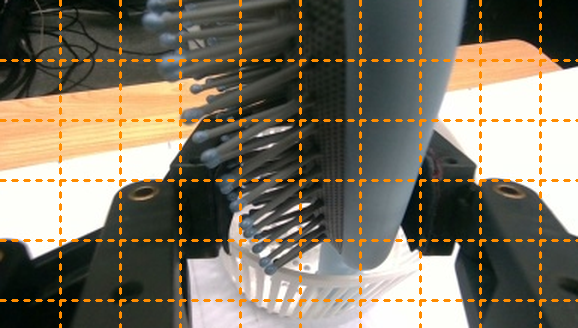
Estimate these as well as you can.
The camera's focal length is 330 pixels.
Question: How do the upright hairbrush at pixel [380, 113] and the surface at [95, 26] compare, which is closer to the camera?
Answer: upright hairbrush at pixel [380, 113]

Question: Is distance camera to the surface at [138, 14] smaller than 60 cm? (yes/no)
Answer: No.

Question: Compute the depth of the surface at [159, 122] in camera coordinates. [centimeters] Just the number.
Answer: 30.3

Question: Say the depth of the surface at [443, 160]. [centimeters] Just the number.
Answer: 8.5

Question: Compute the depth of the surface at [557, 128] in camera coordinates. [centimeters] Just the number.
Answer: 33.8

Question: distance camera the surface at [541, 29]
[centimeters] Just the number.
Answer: 105.8

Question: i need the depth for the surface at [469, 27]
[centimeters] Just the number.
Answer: 125.8

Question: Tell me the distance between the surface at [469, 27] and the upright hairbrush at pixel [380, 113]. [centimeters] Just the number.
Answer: 147.5

